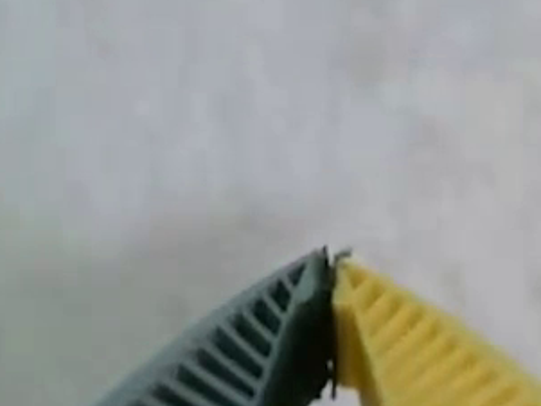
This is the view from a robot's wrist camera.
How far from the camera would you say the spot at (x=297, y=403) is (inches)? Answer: 4 in.
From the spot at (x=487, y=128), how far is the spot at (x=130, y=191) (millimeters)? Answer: 68 mm.
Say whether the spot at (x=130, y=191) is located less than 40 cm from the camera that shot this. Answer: Yes.
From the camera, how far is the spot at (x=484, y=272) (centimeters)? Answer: 14 cm.
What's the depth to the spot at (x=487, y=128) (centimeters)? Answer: 15 cm.
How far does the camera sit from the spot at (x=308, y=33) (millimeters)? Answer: 156 mm.
